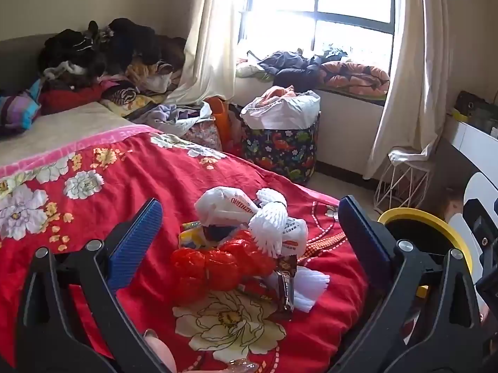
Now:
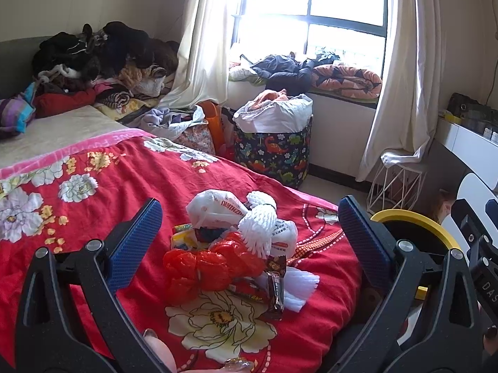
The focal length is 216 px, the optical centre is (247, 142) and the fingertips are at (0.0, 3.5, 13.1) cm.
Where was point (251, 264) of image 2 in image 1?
[261, 263]
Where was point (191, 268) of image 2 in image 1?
[200, 267]
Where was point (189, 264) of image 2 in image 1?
[197, 264]
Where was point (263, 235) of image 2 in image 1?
[274, 234]
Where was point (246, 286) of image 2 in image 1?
[255, 286]
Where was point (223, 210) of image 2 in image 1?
[232, 208]
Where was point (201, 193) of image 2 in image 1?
[210, 190]
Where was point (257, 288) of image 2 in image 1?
[266, 288]
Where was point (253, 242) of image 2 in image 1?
[263, 241]
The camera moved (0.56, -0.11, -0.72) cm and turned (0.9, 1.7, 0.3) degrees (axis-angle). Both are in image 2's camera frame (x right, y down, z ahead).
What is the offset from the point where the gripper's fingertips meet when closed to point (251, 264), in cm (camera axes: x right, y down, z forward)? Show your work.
Match in image 1: (261, 263)
Lens distortion: too large to triangulate
Depth ≈ 22.2 cm
Right of the camera ≈ 0.5 cm
Down from the camera ≈ 14.2 cm
Offset = (right, down, depth) - fingertips = (0.5, 14.2, 22.2) - (0.0, 3.5, 13.1) = (0.5, 10.7, 9.1) cm
Between the fingers? no
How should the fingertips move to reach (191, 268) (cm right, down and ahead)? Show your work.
Match in image 1: (200, 267)
Lens distortion: too large to triangulate
Depth ≈ 20.3 cm
Right of the camera ≈ -6.2 cm
Down from the camera ≈ 13.9 cm
Offset = (right, down, depth) - fingertips = (-6.2, 13.9, 20.3) - (0.0, 3.5, 13.1) = (-6.2, 10.4, 7.2) cm
Between the fingers? no
